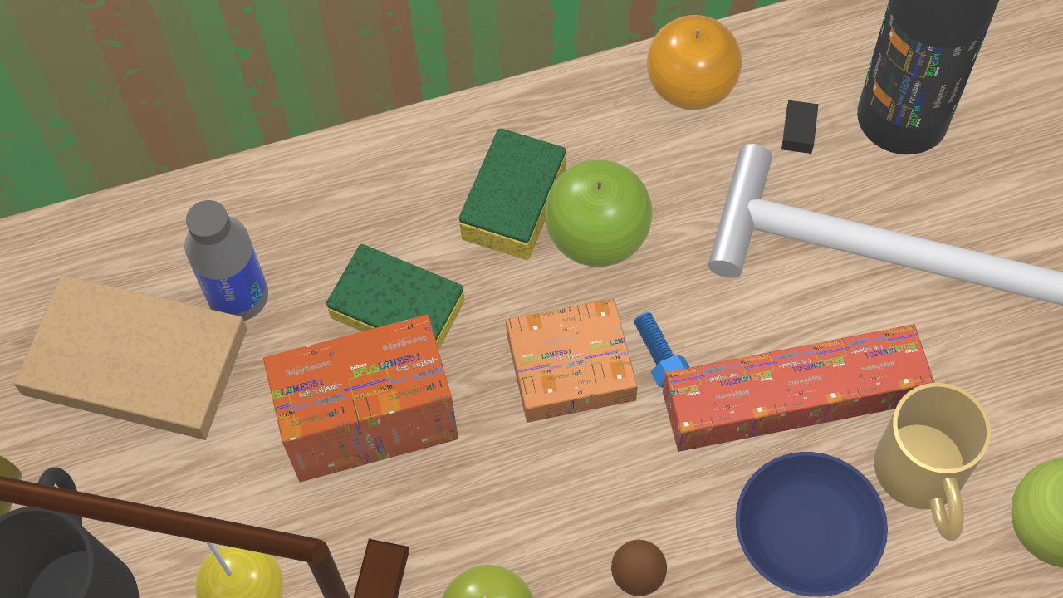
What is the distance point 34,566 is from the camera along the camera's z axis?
3.454ft

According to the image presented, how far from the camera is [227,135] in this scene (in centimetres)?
166.5

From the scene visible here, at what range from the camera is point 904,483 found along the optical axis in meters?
1.16

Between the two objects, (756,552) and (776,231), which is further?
(776,231)

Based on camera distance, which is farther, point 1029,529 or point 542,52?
point 542,52

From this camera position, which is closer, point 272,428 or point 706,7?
point 272,428

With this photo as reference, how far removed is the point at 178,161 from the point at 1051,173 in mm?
874

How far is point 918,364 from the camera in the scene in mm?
1193

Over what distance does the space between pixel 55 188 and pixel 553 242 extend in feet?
2.13

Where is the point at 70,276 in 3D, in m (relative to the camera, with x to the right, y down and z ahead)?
(-0.360, -0.017, 1.257)

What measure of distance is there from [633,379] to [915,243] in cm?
25.1

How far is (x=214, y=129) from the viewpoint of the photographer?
1648 millimetres

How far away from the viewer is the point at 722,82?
1294 mm

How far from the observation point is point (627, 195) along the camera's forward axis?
1223 millimetres

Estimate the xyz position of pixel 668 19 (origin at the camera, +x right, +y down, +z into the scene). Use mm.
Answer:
(147, -301, 1732)

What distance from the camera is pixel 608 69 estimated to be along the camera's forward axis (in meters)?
1.36

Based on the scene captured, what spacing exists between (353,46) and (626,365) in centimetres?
55.2
